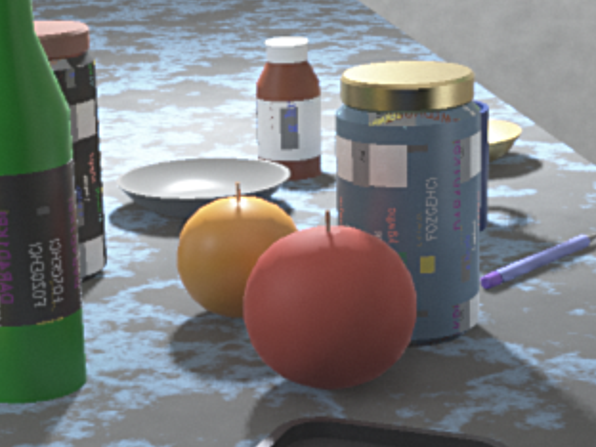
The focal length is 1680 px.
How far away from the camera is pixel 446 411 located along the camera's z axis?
793 mm

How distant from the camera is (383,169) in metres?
0.85

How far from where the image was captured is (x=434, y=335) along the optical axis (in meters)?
0.87

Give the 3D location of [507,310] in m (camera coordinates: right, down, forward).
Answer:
(0.113, 0.048, 0.934)

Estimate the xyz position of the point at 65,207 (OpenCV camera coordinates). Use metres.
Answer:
(-0.111, -0.008, 0.803)

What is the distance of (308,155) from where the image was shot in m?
1.23

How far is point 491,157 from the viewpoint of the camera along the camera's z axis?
123.5 cm

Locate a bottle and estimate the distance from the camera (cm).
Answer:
(289,109), 121.8 cm

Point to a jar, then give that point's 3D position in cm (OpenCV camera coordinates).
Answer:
(417,182), at (5.9, -2.0, 85.1)

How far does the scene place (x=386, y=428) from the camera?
2.443 feet

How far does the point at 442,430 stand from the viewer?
0.77 metres

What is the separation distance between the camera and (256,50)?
1.78 m
